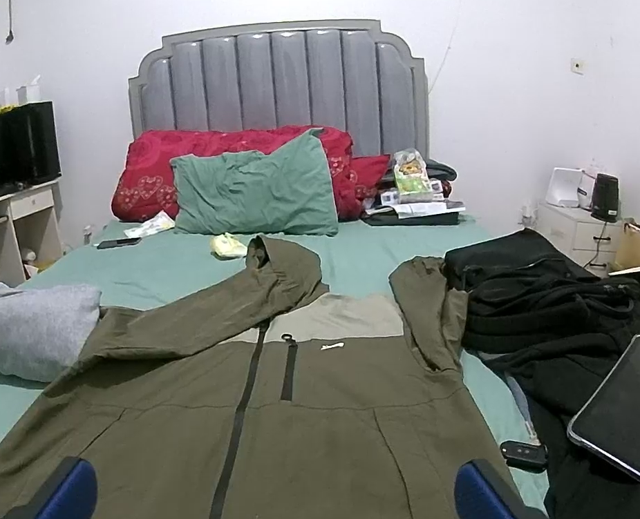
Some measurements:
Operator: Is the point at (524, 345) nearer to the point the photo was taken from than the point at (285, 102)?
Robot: Yep.
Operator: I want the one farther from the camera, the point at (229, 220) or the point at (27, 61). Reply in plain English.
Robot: The point at (27, 61) is farther.
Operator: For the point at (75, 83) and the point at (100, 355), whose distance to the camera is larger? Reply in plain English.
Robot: It would be the point at (75, 83).
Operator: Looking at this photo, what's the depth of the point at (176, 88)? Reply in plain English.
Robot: 1.97 metres, roughly.
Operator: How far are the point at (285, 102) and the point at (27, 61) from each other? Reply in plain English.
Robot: 1.58 metres or so.
